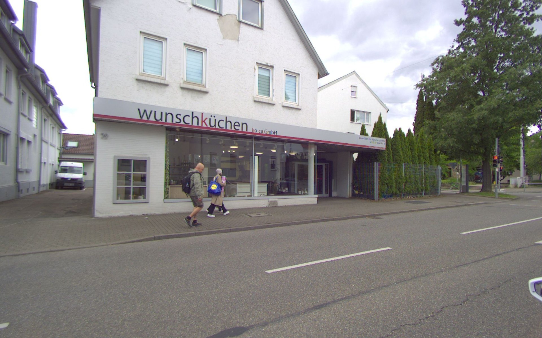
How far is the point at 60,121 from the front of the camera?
1132 inches

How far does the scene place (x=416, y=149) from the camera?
18.9 m

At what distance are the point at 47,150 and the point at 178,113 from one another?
69.3ft

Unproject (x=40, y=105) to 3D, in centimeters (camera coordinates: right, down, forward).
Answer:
(-1659, -453, 1980)

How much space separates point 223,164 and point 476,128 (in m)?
22.0

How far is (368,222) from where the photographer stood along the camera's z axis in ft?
30.1

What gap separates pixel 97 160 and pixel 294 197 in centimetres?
783

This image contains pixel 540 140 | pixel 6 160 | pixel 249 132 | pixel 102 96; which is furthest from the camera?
pixel 540 140

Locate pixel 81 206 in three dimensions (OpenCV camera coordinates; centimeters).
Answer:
(-720, 128, 1043)

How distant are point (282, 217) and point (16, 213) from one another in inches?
327

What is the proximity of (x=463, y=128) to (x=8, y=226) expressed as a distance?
2797cm

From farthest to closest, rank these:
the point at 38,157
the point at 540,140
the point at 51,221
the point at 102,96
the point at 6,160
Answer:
the point at 540,140 → the point at 38,157 → the point at 6,160 → the point at 102,96 → the point at 51,221

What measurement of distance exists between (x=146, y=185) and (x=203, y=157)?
640 cm

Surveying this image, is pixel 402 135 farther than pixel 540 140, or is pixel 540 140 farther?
pixel 540 140

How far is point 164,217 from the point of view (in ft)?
29.2

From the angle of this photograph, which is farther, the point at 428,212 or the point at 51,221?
the point at 428,212

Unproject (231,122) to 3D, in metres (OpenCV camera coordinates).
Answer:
(-1.60, -1.77, 10.60)

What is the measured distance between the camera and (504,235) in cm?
691

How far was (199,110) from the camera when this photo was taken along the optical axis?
9.96 meters

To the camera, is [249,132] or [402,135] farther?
[402,135]

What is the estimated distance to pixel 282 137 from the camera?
12.4 m

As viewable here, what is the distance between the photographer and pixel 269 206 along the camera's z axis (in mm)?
11601

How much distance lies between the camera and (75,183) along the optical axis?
2514 centimetres
